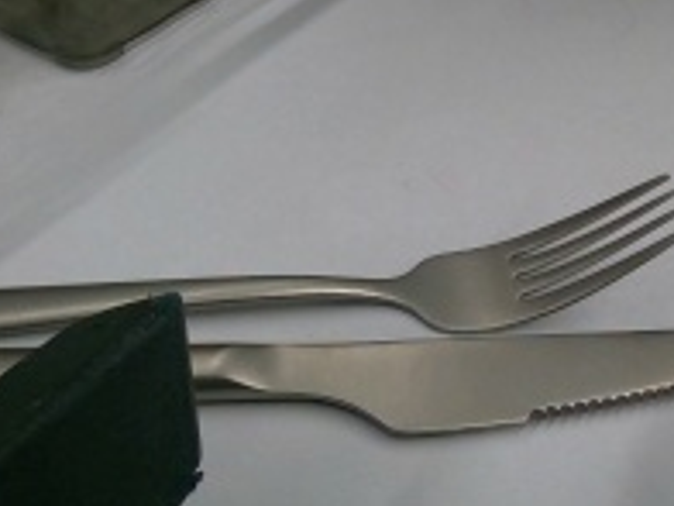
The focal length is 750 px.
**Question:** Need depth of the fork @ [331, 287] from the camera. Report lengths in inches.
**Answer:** Roughly 6.6 inches from the viewpoint.

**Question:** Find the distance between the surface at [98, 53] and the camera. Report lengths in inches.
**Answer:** Maybe 8.8 inches.

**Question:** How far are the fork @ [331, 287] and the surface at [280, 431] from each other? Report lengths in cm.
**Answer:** Roughly 3.4 centimeters in a straight line.

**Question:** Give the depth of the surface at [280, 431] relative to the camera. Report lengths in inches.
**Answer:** Looks like 5.8 inches.

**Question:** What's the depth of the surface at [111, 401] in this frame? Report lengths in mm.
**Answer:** Roughly 73 millimeters.

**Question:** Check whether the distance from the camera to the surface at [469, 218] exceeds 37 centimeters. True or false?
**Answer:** false

